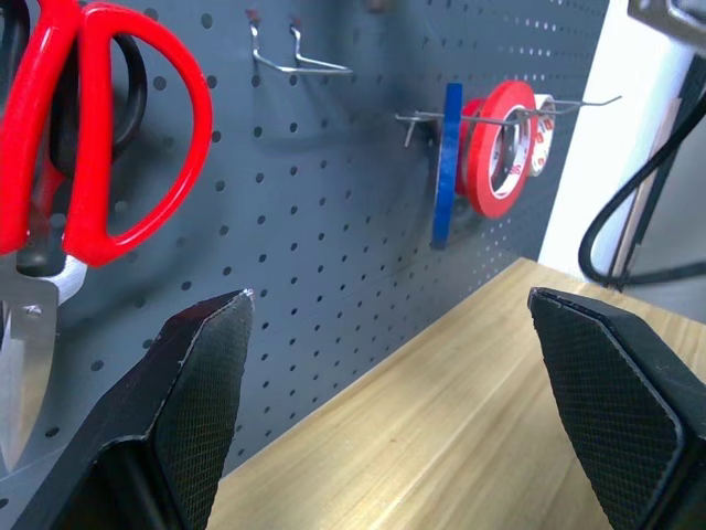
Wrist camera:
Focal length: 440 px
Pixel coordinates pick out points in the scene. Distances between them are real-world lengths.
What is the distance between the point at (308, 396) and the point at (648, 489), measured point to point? That's roughly 30.7 centimetres.
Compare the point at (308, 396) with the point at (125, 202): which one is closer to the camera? The point at (125, 202) is closest.
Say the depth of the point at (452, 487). I'd estimate 30.9 centimetres.
